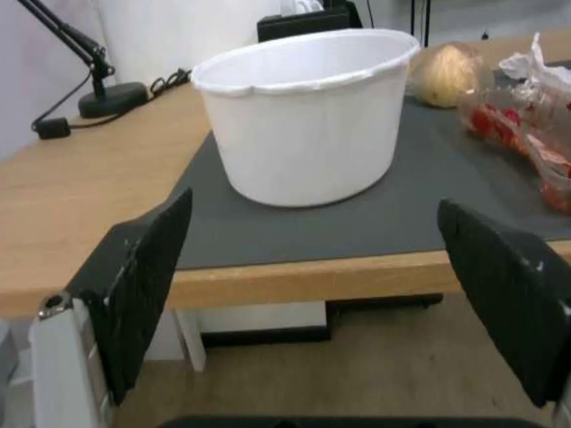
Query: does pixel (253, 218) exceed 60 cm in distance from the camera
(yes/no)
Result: no
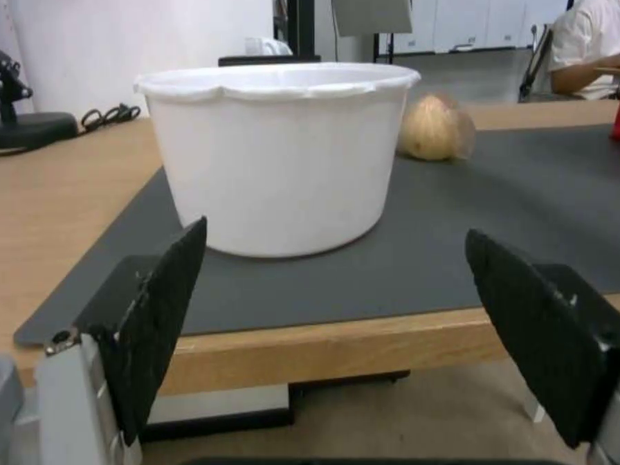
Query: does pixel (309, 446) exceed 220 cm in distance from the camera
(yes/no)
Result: no
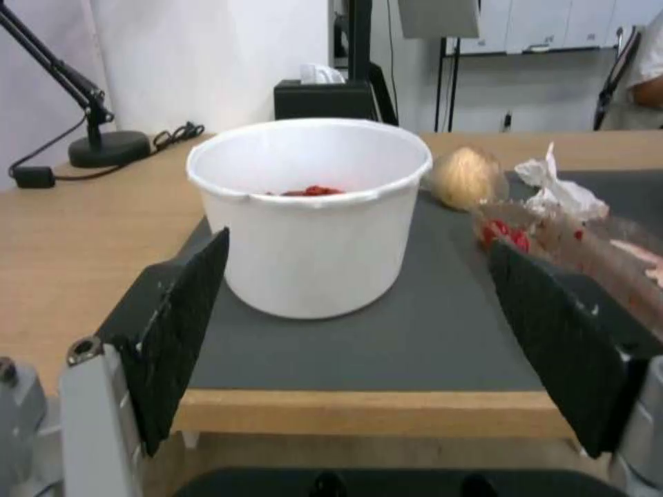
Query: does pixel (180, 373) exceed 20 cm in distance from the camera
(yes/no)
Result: no
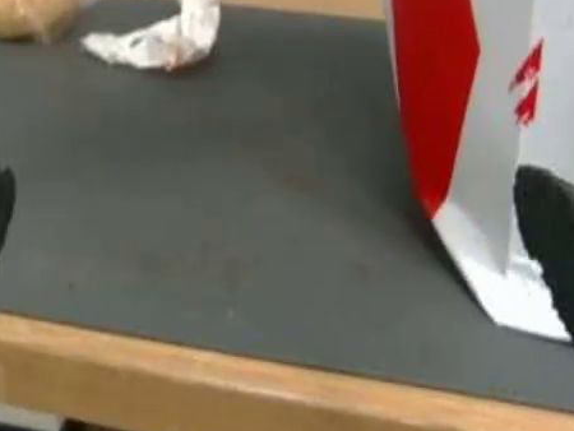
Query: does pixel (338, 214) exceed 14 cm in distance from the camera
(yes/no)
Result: yes
